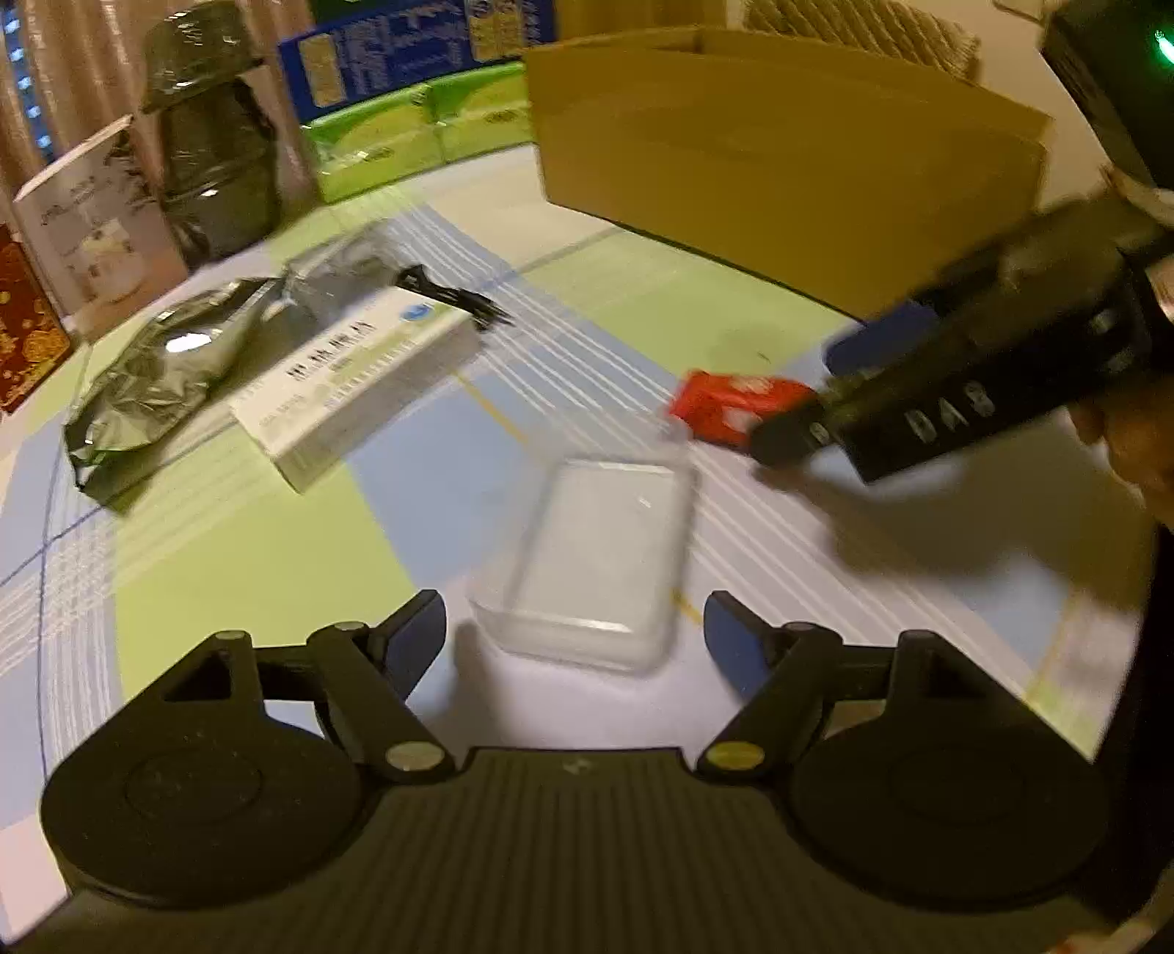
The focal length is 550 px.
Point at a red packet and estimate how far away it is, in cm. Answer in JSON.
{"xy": [723, 409], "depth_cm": 20.0}
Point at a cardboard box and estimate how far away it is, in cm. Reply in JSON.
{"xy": [841, 173], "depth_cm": 21.3}
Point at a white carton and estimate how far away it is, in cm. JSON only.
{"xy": [315, 405], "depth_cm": 22.9}
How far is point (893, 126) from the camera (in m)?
0.176
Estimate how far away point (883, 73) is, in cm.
29.5
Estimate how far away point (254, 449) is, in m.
0.250
